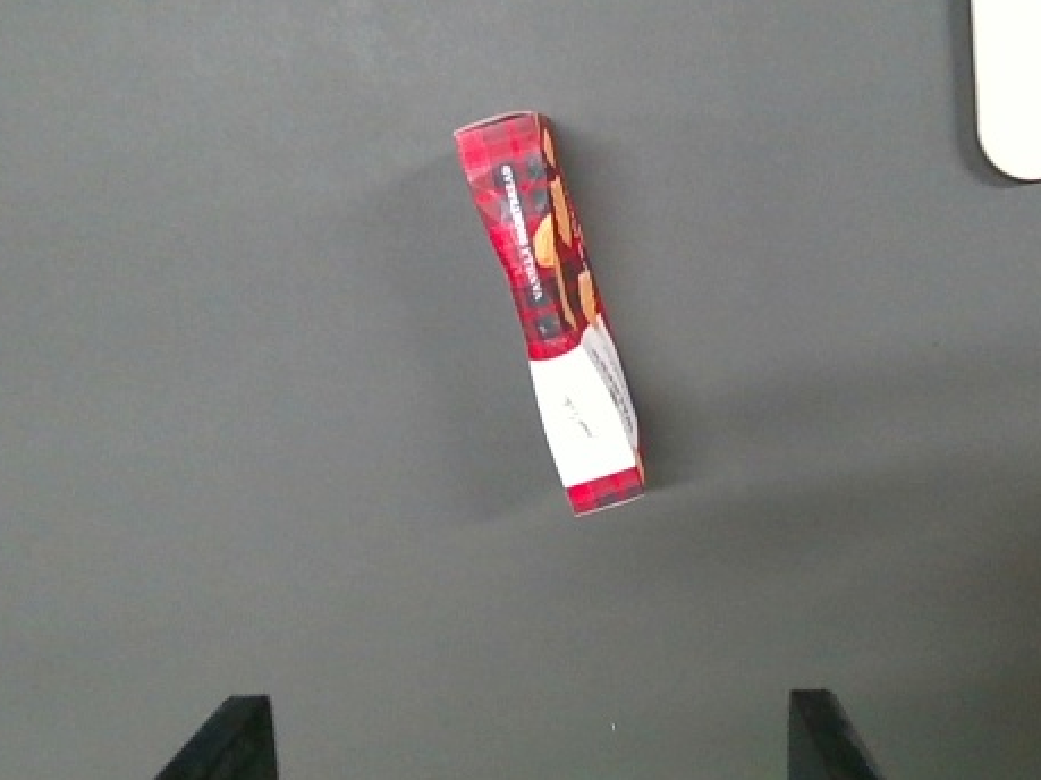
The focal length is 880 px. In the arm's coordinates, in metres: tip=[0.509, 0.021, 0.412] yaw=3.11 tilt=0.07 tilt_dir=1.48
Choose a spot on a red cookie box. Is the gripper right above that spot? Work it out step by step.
Red cookie box: at (552, 314)
Going straight down, the gripper lands at: (565, 373)
Gap right in the image ≈ -0.006 m
Gap up in the image ≈ 0.032 m
Image right, in the arm's axes = (cos(yaw), sin(yaw)) = (cos(3.11), sin(3.11)) = (-1.000, 0.032)
Image up, in the arm's axes = (-sin(yaw), cos(yaw)) = (-0.032, -1.000)
Move = gap right × image right + gap up × image up = -0.006 × (-1.000, 0.032) + 0.032 × (-0.032, -1.000) = (0.005, -0.032) m
New position = tip + move = (0.509, 0.021) + (0.005, -0.032) = (0.514, -0.011) m
Distance to move = √(0.005² + (-0.032)²) = 0.032 m
Lined up (within 0.02 m)? 0.032 ≥ 0.02, so no
